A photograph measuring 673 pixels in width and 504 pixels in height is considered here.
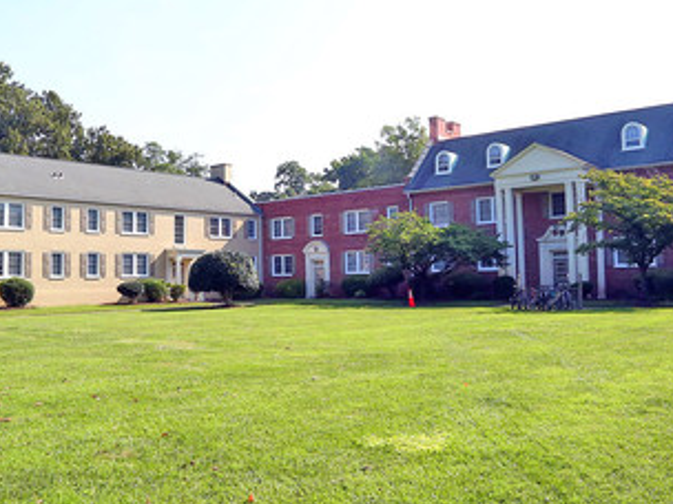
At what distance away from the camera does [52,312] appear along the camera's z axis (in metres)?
29.6

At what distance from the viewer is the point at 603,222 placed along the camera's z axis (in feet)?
92.1

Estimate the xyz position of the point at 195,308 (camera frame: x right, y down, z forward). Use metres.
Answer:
(-6.30, 2.52, 30.75)

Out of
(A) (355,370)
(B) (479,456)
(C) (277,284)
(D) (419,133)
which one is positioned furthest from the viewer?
(D) (419,133)

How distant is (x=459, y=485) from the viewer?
4692 mm

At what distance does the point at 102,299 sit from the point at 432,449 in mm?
34303

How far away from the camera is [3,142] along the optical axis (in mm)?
51089

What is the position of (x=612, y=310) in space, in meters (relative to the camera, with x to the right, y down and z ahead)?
(9.18, 1.95, 22.73)

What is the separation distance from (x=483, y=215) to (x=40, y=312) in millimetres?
22628

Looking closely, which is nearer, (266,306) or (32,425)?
(32,425)

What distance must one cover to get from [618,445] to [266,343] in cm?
889

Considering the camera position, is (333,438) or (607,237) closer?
(333,438)

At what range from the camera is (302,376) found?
9.19 metres

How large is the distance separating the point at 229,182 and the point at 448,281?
67.3ft

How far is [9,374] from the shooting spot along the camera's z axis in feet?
32.4

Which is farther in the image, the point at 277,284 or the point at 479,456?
the point at 277,284

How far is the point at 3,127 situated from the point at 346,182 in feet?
97.7

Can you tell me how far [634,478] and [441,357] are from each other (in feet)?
20.7

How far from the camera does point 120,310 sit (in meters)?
30.2

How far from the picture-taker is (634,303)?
2717cm

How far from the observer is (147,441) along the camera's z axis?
5956 millimetres

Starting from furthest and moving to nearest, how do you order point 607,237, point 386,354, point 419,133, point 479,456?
point 419,133
point 607,237
point 386,354
point 479,456

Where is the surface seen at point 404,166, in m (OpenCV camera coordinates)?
(6.20, -7.82, 62.45)
